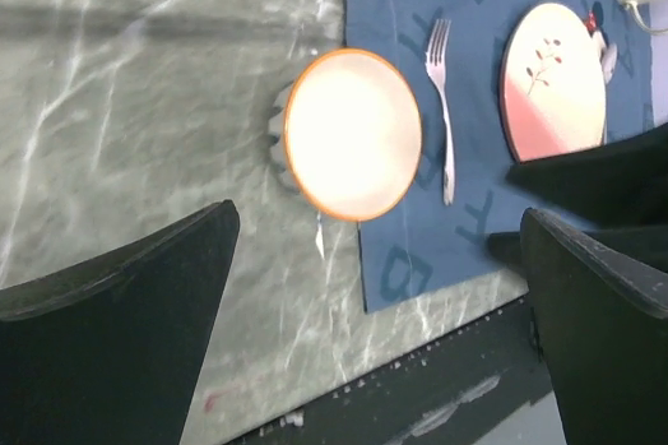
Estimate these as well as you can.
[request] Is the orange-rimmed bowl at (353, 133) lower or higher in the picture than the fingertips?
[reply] Higher.
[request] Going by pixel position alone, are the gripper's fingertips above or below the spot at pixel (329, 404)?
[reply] Above.
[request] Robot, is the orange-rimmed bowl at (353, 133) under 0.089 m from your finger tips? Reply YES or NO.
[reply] NO.
